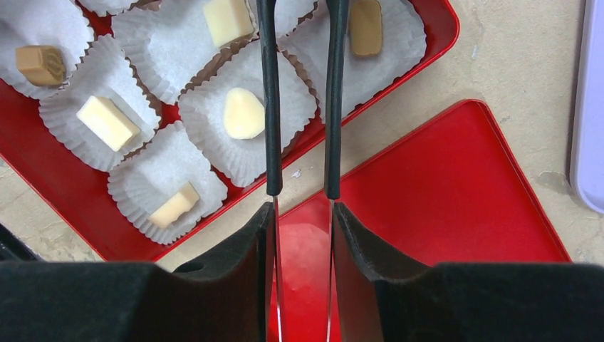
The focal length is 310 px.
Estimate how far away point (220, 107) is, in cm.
21.3
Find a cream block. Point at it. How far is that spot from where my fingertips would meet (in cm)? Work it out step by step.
Where the fingertips would meet: pixel (304, 207), depth ≈ 15.0 cm
Cream block: pixel (181, 202), depth ≈ 22.4 cm
Ahead = object depth − fingertip depth = 22.4 − 15.0 = 7.4 cm
Right of the fingertips ≈ -9.0 cm
Down from the fingertips ≈ 0.4 cm
Distance = √(ahead² + right² + down²) = √(7.4² + (-9.0)² + 0.4²) = 11.7 cm
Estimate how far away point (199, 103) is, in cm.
21.4
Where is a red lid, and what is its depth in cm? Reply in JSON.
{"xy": [439, 194], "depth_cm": 23.6}
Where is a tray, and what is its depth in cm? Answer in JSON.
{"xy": [70, 184], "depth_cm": 20.4}
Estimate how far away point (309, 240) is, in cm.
25.1
